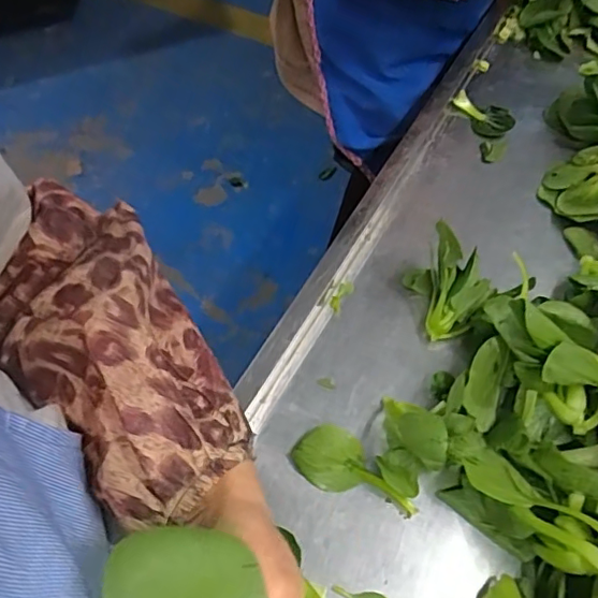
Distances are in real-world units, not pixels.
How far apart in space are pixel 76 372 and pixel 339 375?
219 millimetres

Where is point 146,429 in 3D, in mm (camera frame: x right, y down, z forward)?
(-73, 63, 292)

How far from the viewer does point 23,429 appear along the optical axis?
10.21 inches

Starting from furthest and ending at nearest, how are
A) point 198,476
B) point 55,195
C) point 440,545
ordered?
point 440,545 > point 55,195 > point 198,476

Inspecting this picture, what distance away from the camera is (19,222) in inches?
12.80

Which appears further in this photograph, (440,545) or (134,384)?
(440,545)

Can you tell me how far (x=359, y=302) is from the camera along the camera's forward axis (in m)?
0.521

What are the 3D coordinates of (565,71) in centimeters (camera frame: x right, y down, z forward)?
(29.3, -25.0, 66.8)

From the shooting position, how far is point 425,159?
23.52 inches

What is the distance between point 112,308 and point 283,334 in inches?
7.56

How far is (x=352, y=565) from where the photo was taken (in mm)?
412

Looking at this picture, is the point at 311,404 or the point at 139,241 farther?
the point at 311,404

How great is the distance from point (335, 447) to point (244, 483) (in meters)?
0.154

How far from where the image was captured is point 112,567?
0.219 m

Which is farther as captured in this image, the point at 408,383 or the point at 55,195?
the point at 408,383

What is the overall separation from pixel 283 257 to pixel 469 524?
121.5cm

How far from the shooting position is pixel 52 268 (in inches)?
12.78

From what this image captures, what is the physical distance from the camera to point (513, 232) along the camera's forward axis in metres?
0.547

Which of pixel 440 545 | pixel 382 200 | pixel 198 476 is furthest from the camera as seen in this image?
pixel 382 200

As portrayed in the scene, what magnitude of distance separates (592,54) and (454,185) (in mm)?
260

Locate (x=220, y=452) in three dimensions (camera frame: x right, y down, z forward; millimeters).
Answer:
(-38, 75, 298)

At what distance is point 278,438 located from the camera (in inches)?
17.96

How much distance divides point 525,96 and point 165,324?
0.496 meters
